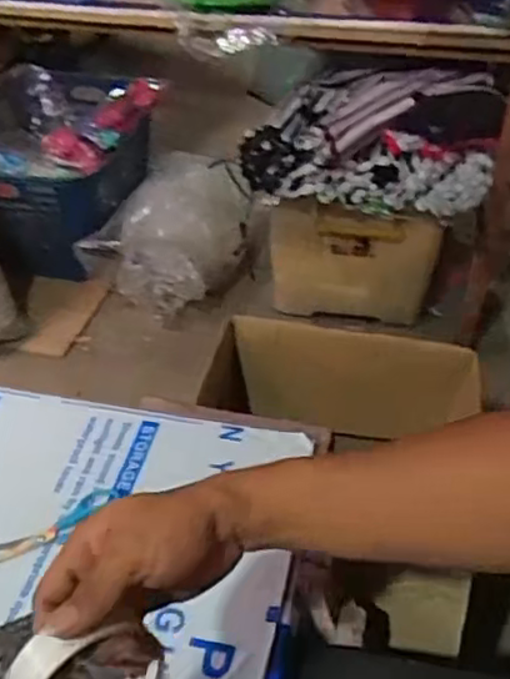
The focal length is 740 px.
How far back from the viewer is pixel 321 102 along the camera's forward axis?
1.388 m

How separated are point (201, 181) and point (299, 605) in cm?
109.4

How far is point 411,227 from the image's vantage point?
1412 millimetres

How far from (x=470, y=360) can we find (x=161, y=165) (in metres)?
1.006

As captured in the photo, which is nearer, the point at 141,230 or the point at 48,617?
the point at 48,617

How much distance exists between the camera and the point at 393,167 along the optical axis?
1264 mm

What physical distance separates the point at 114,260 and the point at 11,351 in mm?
283

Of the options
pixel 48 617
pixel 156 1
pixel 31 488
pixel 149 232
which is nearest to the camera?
pixel 48 617

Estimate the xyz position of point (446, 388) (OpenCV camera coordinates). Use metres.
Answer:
(0.271, 0.069, 1.046)

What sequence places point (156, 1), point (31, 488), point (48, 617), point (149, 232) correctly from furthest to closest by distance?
point (149, 232) → point (156, 1) → point (31, 488) → point (48, 617)

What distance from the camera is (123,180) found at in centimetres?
174.1

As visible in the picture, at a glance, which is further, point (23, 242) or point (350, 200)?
point (23, 242)

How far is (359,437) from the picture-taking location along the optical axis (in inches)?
42.99

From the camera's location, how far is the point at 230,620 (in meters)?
0.625

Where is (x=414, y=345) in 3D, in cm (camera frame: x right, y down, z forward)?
(22.0, 0.7, 101.8)

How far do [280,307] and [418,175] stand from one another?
0.482 m

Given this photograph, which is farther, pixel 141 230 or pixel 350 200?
pixel 141 230

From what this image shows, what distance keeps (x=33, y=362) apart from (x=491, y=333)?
0.979m

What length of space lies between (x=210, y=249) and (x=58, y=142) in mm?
528

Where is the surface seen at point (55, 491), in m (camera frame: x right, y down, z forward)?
(-0.194, 0.147, 0.732)

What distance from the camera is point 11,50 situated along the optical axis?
2491mm

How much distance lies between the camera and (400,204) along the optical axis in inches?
52.14

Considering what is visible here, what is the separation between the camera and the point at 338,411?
1084mm
